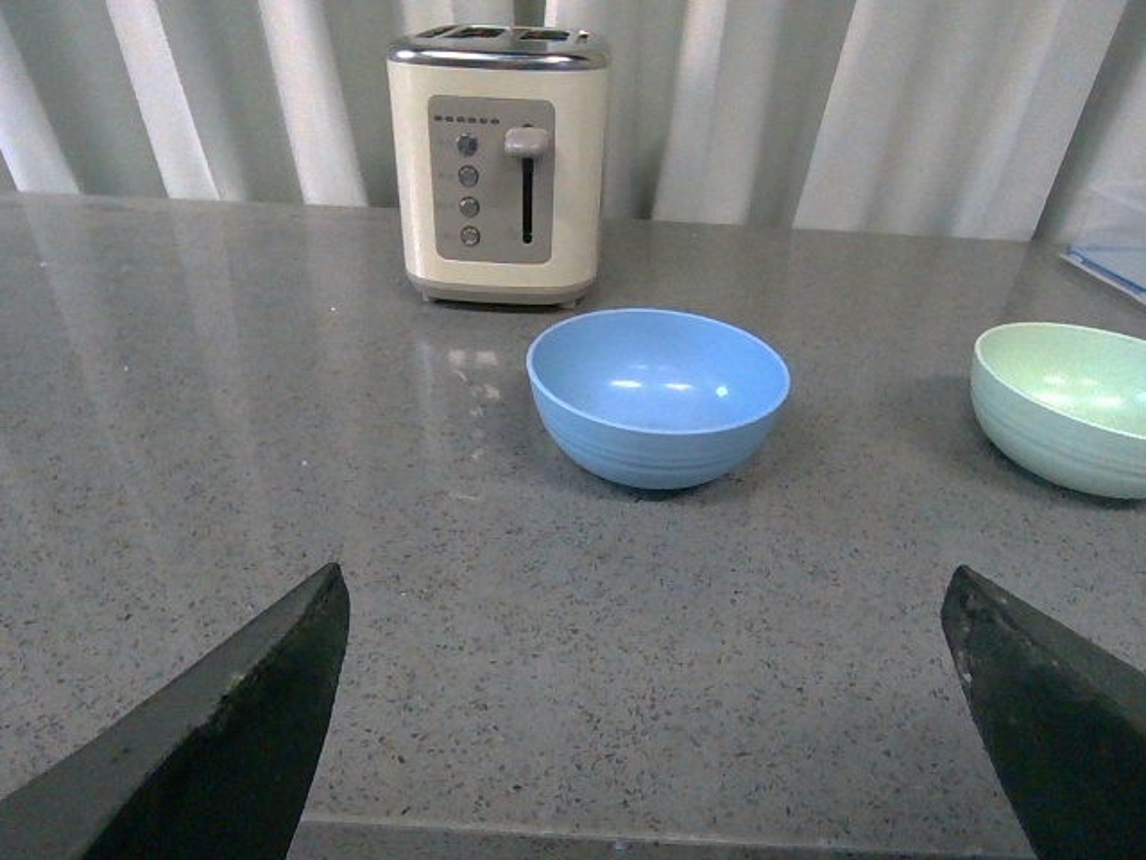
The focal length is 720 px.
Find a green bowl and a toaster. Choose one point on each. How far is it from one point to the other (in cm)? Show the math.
Green bowl: at (1057, 389), depth: about 43.7 cm
Toaster: at (495, 106), depth: about 46.6 cm
Difference across the image: about 39.7 cm
Depth difference = 46.6 - 43.7 = 2.9 cm
Total distance = sqrt(difference across the image^2 + depth difference^2) = sqrt(39.7^2 + 2.9^2) = 39.8 cm
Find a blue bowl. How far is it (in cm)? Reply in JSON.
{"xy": [658, 398], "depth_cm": 43.5}
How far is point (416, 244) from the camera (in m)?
0.524
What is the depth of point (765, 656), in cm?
28.1
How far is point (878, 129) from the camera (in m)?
0.733
